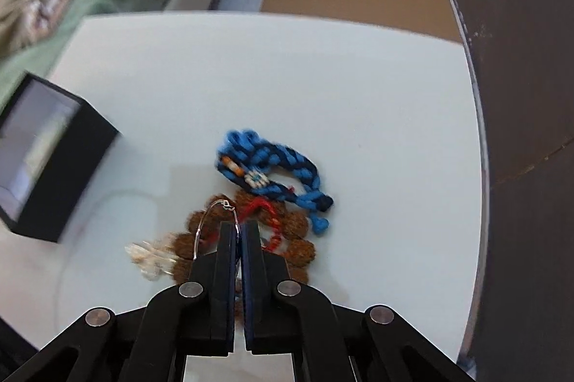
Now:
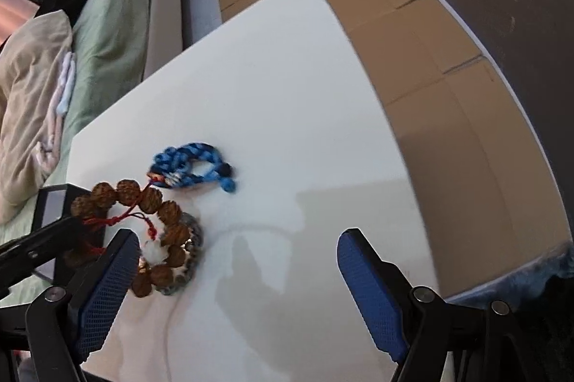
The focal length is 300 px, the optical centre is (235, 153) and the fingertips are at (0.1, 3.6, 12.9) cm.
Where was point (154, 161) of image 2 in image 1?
[229, 140]
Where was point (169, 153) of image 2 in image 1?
[251, 141]
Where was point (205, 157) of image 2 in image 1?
[301, 175]
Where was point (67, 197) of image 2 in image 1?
[74, 109]
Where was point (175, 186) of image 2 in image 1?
[256, 189]
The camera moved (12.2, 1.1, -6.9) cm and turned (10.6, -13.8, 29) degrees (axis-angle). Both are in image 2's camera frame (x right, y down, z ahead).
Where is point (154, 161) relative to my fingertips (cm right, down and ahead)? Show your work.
Match in image 1: (229, 140)
Lens distortion: small
Corrected for the turn = (229, 140) rotated by (-10.6, 13.8, -29) degrees = (308, 180)
Shift in x = 308 - 154 = 154 px
Pixels from centre = 308 - 235 = 73 px
Depth = (focal length * move right - pixels from centre * move ahead) / shift = (300 * 12.2 - 73 * (-6.9)) / 154 = (3660 - (-503.7)) / 154 = 4163.7 / 154 = 27.0 cm
Right of the camera = (x - centre x) * depth / focal length = (154 - 235) * 27.0 / 300 = -7.3 cm
Down from the camera = (y - centre y) * depth / focal length = (161 - 153) * 27.0 / 300 = 0.7 cm
Offset = (right, down, depth) - fingertips = (-7.3, 0.7, 27.0) - (0.1, 3.6, 12.9) = (-7.4, -2.9, 14.1) cm
Would closing now pinch that exact spot? no
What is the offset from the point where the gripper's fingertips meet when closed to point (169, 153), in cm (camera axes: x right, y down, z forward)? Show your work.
Match in image 1: (251, 141)
Lens distortion: small
Corrected for the turn = (251, 141) rotated by (-10.6, 13.8, -29) degrees = (329, 170)
Shift in x = 329 - 169 = 160 px
Pixels from centre = 329 - 235 = 94 px
Depth = (focal length * move right - pixels from centre * move ahead) / shift = (300 * 12.2 - 94 * (-6.9)) / 160 = (3660 - (-648.6)) / 160 = 4308.6 / 160 = 26.9 cm
Right of the camera = (x - centre x) * depth / focal length = (169 - 235) * 26.9 / 300 = -5.9 cm
Down from the camera = (y - centre y) * depth / focal length = (153 - 153) * 26.9 / 300 = 0.0 cm
Offset = (right, down, depth) - fingertips = (-5.9, 0.0, 26.9) - (0.1, 3.6, 12.9) = (-6.0, -3.6, 14.0) cm
Would closing now pinch that exact spot? no
